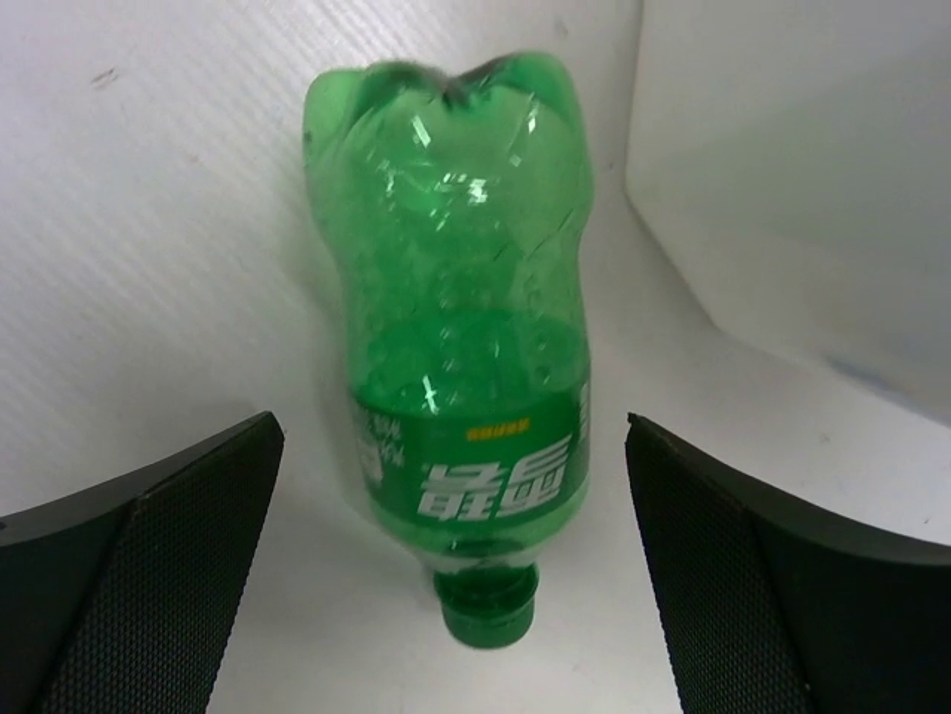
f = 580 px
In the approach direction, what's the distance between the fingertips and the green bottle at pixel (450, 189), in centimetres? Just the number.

1.4

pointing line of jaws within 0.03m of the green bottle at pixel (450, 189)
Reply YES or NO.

NO

